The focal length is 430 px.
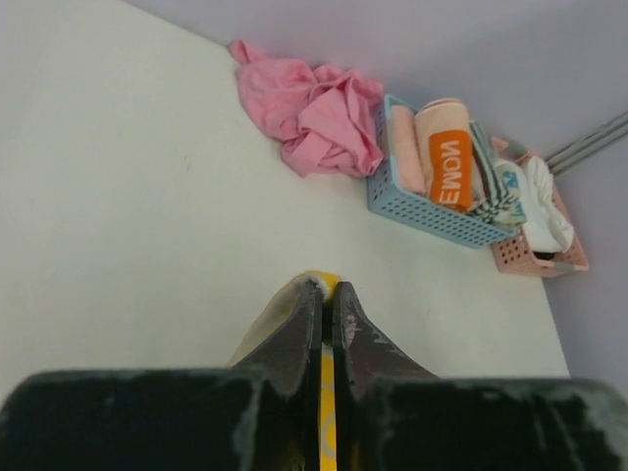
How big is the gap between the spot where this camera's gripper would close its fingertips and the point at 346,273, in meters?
0.474

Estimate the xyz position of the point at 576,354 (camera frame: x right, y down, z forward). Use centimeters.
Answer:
(55.0, 25.0, 85.3)

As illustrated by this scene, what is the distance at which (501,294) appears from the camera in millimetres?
797

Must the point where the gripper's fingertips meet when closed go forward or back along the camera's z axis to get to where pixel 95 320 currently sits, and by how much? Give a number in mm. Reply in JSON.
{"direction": "forward", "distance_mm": 275}

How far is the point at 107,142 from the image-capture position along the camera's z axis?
0.513 metres

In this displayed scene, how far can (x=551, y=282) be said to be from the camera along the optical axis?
931mm

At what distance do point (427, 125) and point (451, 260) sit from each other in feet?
0.812

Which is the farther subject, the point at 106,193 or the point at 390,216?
the point at 390,216

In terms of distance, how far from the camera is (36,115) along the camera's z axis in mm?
484

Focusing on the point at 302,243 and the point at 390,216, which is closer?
the point at 302,243

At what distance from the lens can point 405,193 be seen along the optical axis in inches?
25.47

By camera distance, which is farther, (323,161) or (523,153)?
(523,153)

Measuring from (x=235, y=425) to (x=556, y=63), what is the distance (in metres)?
0.899

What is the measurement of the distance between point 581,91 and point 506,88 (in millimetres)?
156

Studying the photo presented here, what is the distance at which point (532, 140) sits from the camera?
93.0 cm

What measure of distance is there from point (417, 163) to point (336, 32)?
250 millimetres

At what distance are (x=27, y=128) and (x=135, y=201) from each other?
0.436 feet

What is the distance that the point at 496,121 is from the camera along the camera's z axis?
0.872 metres

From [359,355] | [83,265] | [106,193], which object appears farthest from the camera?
[106,193]

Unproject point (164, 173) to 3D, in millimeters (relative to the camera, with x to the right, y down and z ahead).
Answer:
(-185, -77, 535)

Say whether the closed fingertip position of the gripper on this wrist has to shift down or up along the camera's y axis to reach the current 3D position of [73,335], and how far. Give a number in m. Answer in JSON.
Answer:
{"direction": "down", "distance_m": 0.075}

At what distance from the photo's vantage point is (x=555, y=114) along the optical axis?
0.855 metres

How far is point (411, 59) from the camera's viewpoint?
73.2 centimetres

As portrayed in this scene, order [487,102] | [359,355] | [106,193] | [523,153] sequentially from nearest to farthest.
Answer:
1. [359,355]
2. [106,193]
3. [487,102]
4. [523,153]

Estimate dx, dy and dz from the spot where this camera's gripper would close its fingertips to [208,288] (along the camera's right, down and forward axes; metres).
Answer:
(-0.128, 0.043, 0.350)

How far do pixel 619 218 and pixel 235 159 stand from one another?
0.782 metres

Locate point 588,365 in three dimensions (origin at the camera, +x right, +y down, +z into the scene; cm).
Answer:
(56.0, 26.6, 82.9)
